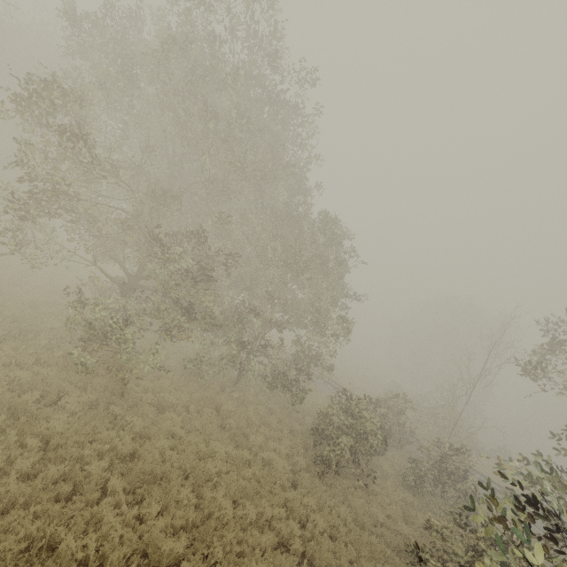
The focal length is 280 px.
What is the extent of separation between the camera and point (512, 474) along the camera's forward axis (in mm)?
7133

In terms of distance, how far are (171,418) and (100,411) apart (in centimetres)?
251

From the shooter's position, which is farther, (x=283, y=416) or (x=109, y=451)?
(x=283, y=416)

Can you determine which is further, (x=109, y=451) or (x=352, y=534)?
(x=352, y=534)

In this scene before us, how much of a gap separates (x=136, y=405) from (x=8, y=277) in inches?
448

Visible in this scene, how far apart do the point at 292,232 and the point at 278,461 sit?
10.3 metres

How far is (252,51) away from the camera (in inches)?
436

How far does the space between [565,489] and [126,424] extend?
40.1ft

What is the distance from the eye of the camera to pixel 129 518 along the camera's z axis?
6.87 meters

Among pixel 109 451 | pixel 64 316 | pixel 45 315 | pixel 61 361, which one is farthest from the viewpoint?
pixel 64 316

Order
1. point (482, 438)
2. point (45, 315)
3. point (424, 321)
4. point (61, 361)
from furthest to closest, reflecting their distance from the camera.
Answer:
point (424, 321) > point (482, 438) > point (45, 315) > point (61, 361)

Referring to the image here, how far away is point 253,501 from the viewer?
927 cm

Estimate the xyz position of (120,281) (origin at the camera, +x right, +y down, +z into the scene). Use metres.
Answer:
(-9.34, -0.13, 16.28)

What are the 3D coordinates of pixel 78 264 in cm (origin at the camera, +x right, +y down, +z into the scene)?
(-1839, -171, 2542)

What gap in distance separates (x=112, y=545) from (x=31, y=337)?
919 centimetres

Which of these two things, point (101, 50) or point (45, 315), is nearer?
point (101, 50)

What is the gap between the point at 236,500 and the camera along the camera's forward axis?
9.05 metres

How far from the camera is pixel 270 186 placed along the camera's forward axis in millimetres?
13141

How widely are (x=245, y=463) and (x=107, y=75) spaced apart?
576 inches

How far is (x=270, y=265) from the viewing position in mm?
14141

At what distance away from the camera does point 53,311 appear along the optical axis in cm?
1446
